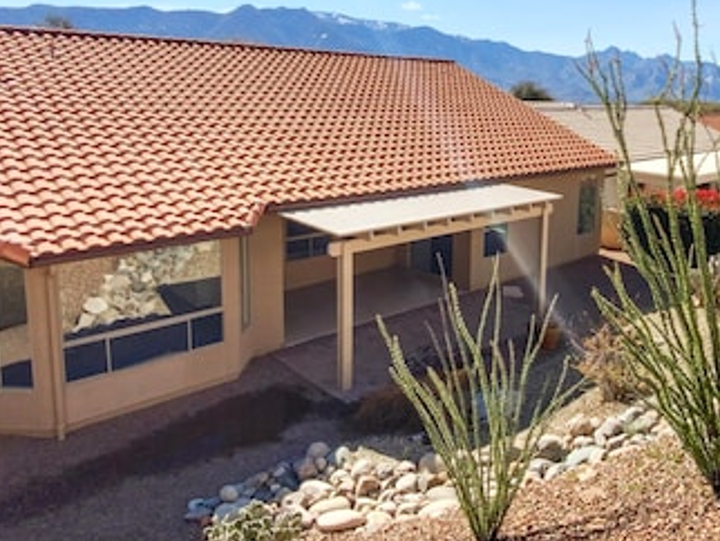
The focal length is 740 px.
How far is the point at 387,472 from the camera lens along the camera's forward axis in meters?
10.7

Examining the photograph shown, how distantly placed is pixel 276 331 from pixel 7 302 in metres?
5.15

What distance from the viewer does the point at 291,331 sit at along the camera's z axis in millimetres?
16437

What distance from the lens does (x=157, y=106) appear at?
1682cm

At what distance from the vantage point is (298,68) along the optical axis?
2153cm

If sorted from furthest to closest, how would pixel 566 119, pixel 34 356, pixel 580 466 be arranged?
pixel 566 119
pixel 34 356
pixel 580 466

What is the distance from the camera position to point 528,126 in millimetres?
23084

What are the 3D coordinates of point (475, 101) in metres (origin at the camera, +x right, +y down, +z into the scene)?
(3.88, -5.66, 23.93)

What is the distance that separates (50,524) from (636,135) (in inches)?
1113

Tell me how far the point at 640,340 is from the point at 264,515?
4496mm

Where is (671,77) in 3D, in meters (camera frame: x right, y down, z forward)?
(2.96, -1.83, 6.57)

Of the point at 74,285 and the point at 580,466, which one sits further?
the point at 74,285

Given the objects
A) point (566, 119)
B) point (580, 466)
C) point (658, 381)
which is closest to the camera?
point (658, 381)

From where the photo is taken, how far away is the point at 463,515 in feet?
24.9

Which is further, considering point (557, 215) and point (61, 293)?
point (557, 215)

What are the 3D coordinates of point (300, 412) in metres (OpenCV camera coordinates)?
(-0.96, 2.41, 13.18)

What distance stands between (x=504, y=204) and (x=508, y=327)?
2.91 m

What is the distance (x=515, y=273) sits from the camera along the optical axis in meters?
20.5

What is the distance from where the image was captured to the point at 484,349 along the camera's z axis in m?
16.2

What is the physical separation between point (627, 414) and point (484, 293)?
29.8 feet

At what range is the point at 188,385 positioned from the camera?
546 inches

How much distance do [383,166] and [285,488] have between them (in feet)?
28.5

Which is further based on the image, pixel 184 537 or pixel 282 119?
pixel 282 119
